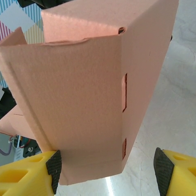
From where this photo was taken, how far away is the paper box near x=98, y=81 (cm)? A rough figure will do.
Approximately 7 cm.
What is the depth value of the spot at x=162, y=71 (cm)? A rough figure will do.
Approximately 36 cm.
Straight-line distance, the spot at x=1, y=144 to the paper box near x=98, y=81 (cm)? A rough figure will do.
Approximately 62 cm.
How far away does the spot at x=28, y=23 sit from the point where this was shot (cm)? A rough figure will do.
Approximately 60 cm.
